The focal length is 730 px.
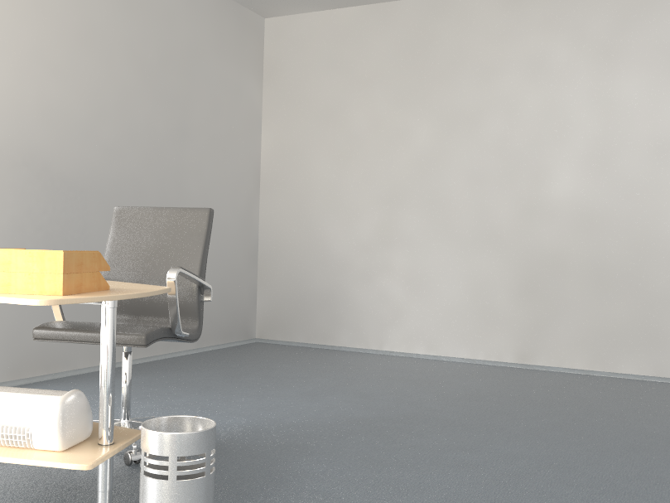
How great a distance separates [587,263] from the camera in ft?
18.2

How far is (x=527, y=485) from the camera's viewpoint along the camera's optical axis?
2.79 m

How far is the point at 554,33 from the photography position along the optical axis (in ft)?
18.7

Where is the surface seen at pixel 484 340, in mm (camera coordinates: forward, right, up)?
(5888, 1194, -718)

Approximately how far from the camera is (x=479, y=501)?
258 centimetres

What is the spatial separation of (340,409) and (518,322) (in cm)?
228

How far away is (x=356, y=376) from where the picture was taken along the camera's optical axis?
5.08 m

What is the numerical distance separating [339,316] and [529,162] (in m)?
2.07

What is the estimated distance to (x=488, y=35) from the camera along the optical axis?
591 cm

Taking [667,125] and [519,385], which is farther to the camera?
[667,125]

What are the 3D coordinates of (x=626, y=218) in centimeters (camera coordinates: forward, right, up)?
(544, 214, 24)

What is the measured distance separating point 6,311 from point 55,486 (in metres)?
2.03

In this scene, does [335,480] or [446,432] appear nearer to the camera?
[335,480]

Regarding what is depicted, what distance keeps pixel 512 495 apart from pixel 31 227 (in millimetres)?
3260

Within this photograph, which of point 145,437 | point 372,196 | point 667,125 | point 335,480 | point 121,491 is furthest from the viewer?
point 372,196

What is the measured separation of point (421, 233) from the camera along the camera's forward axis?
613 cm

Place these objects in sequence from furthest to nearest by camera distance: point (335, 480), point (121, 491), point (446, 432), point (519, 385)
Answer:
point (519, 385), point (446, 432), point (335, 480), point (121, 491)

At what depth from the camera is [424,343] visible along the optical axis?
20.0 feet

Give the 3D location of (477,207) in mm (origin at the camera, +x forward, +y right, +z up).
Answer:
(5927, 1144, 352)

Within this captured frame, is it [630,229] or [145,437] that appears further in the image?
[630,229]

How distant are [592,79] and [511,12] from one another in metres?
0.85

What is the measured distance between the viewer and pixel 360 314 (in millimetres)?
6364

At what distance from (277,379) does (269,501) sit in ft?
7.72
